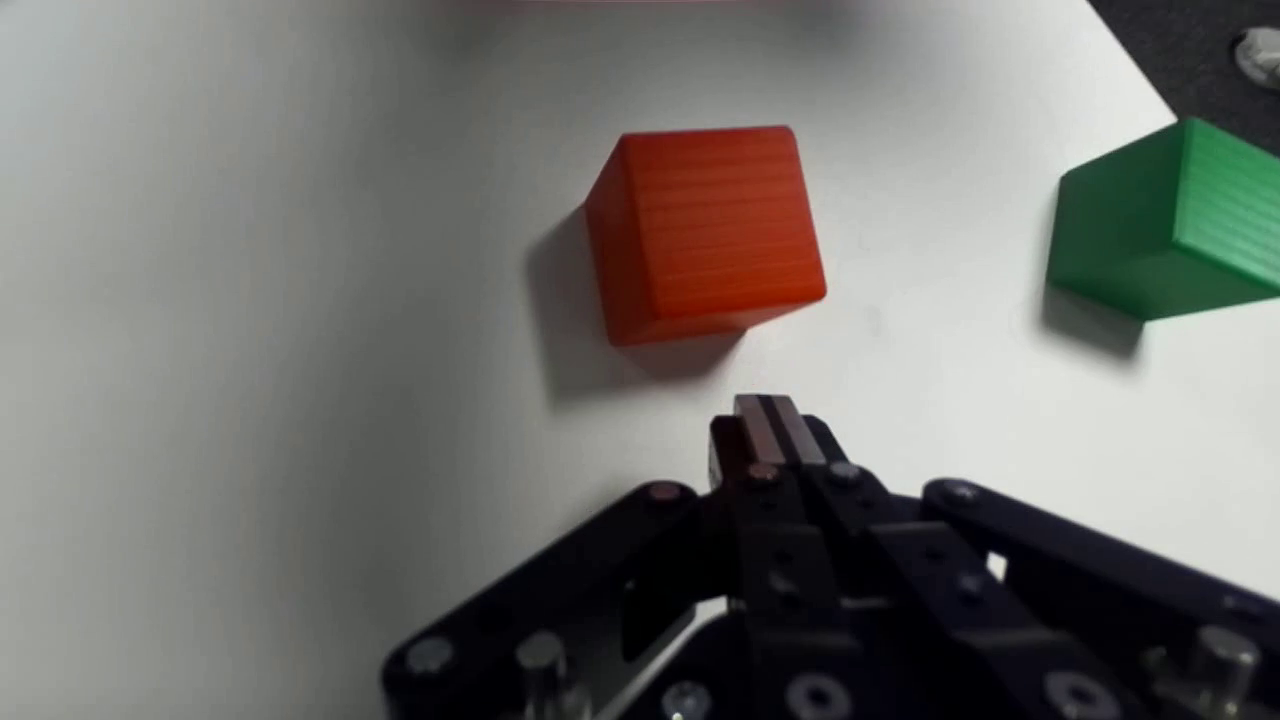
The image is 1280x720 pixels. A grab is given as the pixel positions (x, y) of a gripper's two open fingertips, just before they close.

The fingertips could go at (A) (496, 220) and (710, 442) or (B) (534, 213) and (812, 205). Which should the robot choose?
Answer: B

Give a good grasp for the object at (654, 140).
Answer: [[597, 134], [797, 347]]

